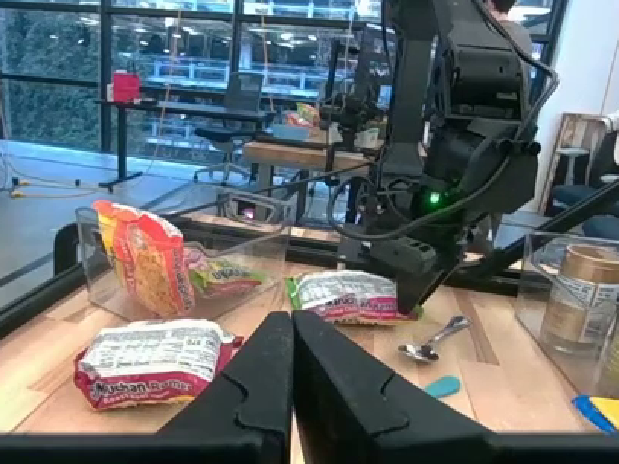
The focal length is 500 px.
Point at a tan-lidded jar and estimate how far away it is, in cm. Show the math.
Location: (592, 272)
Edges: (566, 349), (600, 246)
Apparent size = √((600 - 566)² + (349 - 246)²) = 108 px
Real size ≈ 12.1 cm
Depth = focal length × real size / apparent size = 500 × 12.1 / 108 = 56.0 cm
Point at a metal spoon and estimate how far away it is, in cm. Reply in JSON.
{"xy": [423, 354], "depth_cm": 50.8}
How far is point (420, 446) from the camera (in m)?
0.047
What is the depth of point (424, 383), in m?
0.469
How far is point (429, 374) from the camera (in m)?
0.488
